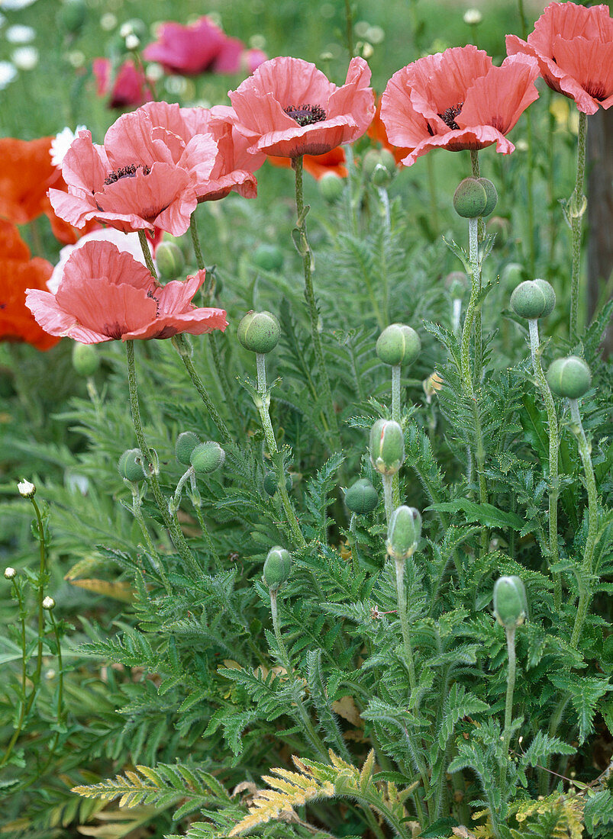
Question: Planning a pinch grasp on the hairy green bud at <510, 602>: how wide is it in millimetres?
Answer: 18 mm

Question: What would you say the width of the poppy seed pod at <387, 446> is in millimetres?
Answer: 19 mm

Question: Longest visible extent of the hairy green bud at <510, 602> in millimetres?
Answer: 28 mm

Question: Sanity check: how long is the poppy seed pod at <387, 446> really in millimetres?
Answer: 30 mm

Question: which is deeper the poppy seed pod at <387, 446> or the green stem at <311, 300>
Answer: the green stem

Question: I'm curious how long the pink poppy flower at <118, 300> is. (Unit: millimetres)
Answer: 114 mm

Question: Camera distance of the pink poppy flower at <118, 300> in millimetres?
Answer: 715 mm

